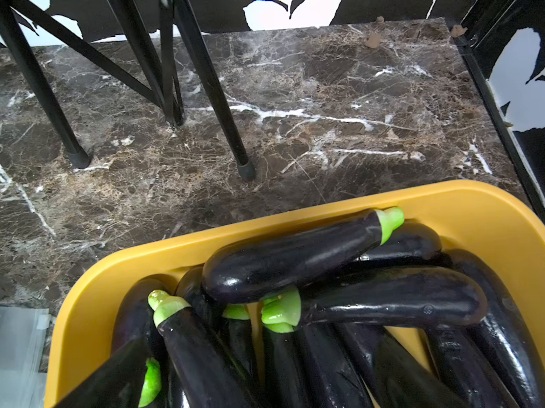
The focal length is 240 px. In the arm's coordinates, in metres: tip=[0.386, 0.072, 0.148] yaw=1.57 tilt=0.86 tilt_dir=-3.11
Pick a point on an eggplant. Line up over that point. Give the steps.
Eggplant: pixel (250, 269)
Going straight down, the gripper lands at: (259, 334)
Error right in the image ≈ -0.007 m
Error up in the image ≈ 0.043 m
Image right, in the arm's axes = (cos(yaw), sin(yaw)) = (cos(1.57), sin(1.57)) = (0.001, 1.000)
Image up, in the arm's axes = (-sin(yaw), cos(yaw)) = (-1.000, 0.001)
Move = error right * image right + error up * image up = -0.007 * (0.001, 1.000) + 0.043 * (-1.000, 0.001) = (-0.043, -0.007) m
Target = tip + move = (0.386, 0.072) + (-0.043, -0.007) = (0.343, 0.065) m
Length of the move = sqrt((-0.043)^2 + (-0.007)^2) = 0.044 m
Lined up to begin with (within 0.02 m)? 0.044 >= 0.02, so no
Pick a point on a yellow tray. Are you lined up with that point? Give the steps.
Yellow tray: pixel (481, 221)
Going straight down, the gripper lands at: (259, 334)
Error right in the image ≈ 0.187 m
Error up in the image ≈ 0.085 m
Image right, in the arm's axes = (cos(yaw), sin(yaw)) = (cos(1.57), sin(1.57)) = (0.001, 1.000)
Image up, in the arm's axes = (-sin(yaw), cos(yaw)) = (-1.000, 0.001)
Move = error right * image right + error up * image up = 0.187 * (0.001, 1.000) + 0.085 * (-1.000, 0.001) = (-0.085, 0.187) m
Target = tip + move = (0.386, 0.072) + (-0.085, 0.187) = (0.301, 0.259) m
Length of the move = sqrt((-0.085)^2 + 0.187^2) = 0.205 m
Lined up (within 0.02 m)? 0.205 >= 0.02, so no
